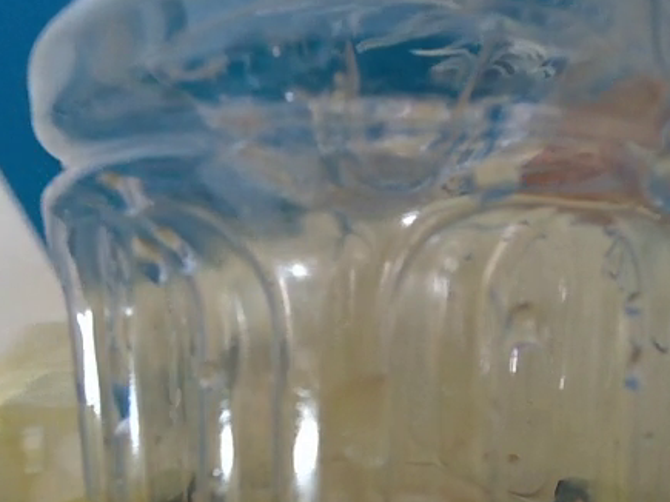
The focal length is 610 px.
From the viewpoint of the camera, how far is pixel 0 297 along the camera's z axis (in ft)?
0.690

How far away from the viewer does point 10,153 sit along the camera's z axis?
186 mm

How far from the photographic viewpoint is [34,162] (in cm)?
19.0

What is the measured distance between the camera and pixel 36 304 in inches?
8.47

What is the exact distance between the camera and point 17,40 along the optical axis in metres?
0.172

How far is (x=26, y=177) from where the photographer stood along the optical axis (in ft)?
0.628
